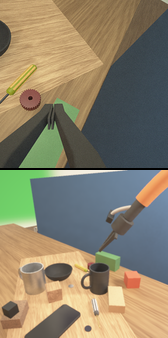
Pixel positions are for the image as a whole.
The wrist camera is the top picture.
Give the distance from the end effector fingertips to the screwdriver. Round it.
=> 10 centimetres
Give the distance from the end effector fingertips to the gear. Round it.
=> 7 centimetres
